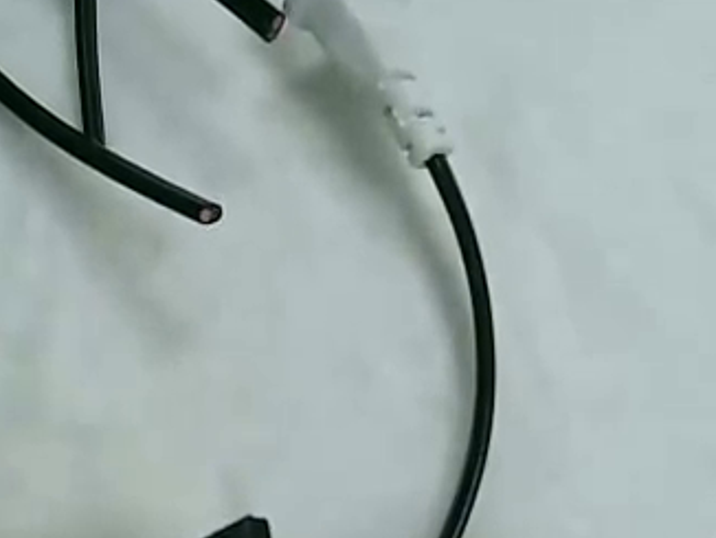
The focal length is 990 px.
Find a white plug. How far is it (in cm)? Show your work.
Pixel: (339, 1)
Edges: (337, 64), (407, 4)
Apparent size = sqrt((407 - 337)^2 + (64 - 4)^2) = 92 px
Actual size ≈ 1.5 cm
Depth = focal length * actual size / apparent size = 990 * 1.5 / 92 = 16.1 cm
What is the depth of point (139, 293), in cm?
18.1
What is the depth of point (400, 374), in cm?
17.2
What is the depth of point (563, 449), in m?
0.17
